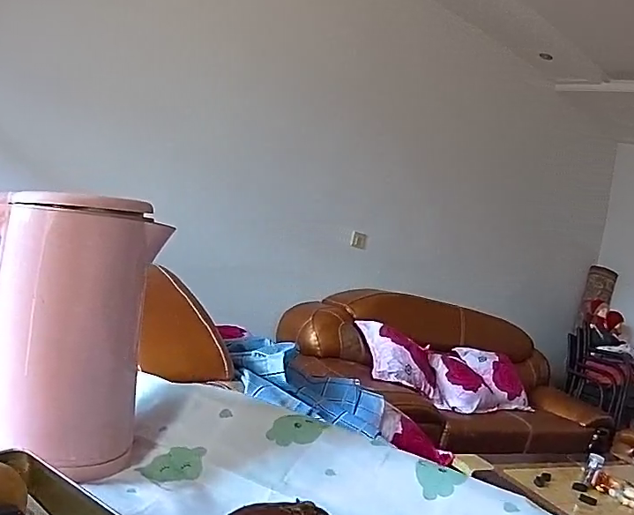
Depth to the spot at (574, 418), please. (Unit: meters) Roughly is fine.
3.0 m.
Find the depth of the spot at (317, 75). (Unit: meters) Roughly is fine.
2.9 m.
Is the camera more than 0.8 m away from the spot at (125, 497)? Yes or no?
No.
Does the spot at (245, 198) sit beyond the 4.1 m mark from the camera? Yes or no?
No.
